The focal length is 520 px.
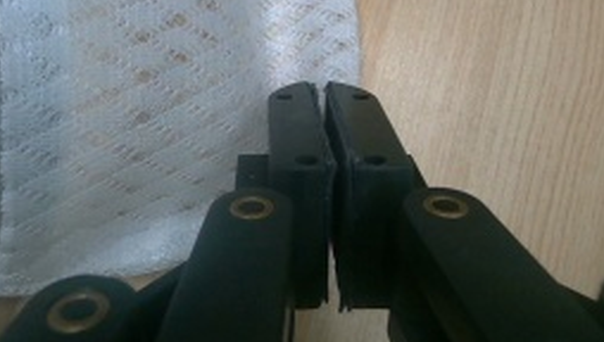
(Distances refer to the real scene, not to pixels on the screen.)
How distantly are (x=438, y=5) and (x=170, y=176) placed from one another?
7.6 centimetres

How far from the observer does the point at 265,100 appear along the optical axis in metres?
0.10

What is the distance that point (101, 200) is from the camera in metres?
0.09

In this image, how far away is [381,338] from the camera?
111mm

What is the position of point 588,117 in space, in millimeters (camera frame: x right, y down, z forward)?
(70, -13, 127)

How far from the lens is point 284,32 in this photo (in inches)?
3.99

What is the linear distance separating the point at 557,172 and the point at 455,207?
6.1 centimetres

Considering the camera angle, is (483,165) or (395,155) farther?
(483,165)

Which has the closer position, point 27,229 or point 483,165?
point 27,229

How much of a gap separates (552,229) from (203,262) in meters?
0.09

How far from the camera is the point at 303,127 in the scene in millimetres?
88

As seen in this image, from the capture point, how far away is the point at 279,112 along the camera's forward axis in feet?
0.30

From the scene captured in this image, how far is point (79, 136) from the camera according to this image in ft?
0.27

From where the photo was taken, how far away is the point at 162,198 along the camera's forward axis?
0.297ft

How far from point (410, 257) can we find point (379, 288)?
0.045 feet

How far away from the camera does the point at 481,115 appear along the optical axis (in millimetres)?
121

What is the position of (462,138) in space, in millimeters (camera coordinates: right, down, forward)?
(37, -8, 120)

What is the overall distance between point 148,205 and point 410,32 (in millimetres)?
72

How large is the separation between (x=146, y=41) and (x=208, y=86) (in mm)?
13

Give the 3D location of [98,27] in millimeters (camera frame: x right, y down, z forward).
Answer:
(-37, -26, 91)

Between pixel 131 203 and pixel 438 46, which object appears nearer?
pixel 131 203
